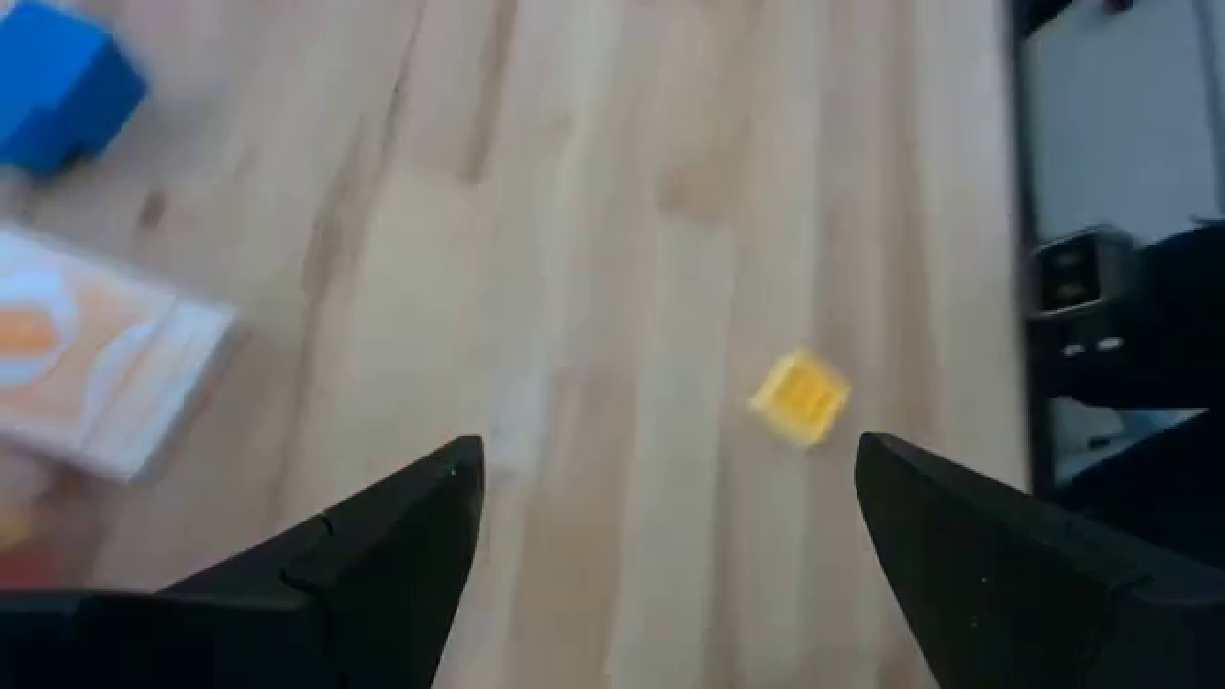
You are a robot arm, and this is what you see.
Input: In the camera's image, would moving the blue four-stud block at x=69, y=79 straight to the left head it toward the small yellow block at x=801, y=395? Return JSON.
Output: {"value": "no"}
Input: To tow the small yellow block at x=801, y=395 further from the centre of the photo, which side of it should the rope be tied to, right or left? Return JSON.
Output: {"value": "right"}
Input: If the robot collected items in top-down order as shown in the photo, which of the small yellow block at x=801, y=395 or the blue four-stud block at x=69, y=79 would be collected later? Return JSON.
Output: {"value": "the small yellow block"}
